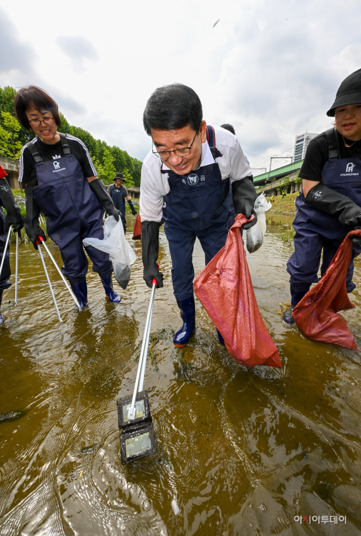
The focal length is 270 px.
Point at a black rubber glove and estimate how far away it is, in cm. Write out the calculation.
Location: (151, 253)
Opposite edges: (148, 221), (151, 287)
Span in the image = √((151 − 148)² + (287 − 221)²) = 66 px
Actual span ≈ 35.2 cm
Depth = focal length × actual span ÷ span in the image = 270 × 35.2 ÷ 66 = 144.0 cm
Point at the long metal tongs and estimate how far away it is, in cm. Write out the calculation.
Location: (143, 354)
Opposite edges: (131, 419), (158, 266)
Span in the image = √((158 − 131)² + (419 − 266)²) = 155 px
Actual span ≈ 57.1 cm
Depth = focal length × actual span ÷ span in the image = 270 × 57.1 ÷ 155 = 99.5 cm
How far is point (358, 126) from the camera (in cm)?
125.3
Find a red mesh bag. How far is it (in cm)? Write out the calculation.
Location: (236, 303)
Opposite edges: (236, 216), (253, 365)
Span in the image = √((253 − 236)² + (365 − 216)²) = 150 px
Actual span ≈ 64.2 cm
Depth = focal length × actual span ÷ span in the image = 270 × 64.2 ÷ 150 = 115.6 cm
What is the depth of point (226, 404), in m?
1.108
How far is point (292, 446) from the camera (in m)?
0.948
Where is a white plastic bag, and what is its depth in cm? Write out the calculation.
Location: (115, 249)
Opposite edges: (105, 221), (126, 287)
Span in the image = √((126 − 105)² + (287 − 221)²) = 69 px
Actual span ≈ 45.7 cm
Depth = focal length × actual span ÷ span in the image = 270 × 45.7 ÷ 69 = 178.8 cm
